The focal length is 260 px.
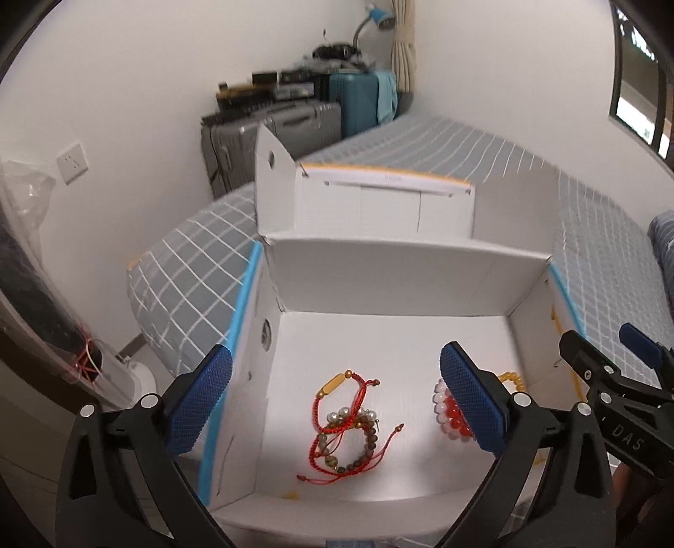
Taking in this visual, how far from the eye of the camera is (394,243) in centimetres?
23.4

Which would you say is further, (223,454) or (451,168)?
(451,168)

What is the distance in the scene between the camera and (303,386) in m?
0.260

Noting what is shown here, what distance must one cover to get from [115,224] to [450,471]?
0.976 meters

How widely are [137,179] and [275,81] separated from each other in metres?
0.547

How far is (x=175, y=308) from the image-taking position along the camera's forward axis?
32.4 cm

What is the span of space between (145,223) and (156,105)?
1.274 ft

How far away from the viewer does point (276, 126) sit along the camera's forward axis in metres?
0.643

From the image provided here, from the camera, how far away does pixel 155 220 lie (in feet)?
2.322

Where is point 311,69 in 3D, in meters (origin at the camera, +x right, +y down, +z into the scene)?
(-0.088, -0.758, 0.720)

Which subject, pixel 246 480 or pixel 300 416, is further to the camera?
pixel 300 416

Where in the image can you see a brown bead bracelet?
(358, 447)

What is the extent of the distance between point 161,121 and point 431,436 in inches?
37.72

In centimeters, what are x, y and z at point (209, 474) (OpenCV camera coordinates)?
(-7.5, 11.8, 10.7)

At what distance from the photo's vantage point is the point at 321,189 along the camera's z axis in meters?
0.442

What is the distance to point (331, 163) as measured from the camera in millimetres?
660

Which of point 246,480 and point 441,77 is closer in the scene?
point 246,480

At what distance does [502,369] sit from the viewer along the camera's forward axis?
0.876 ft
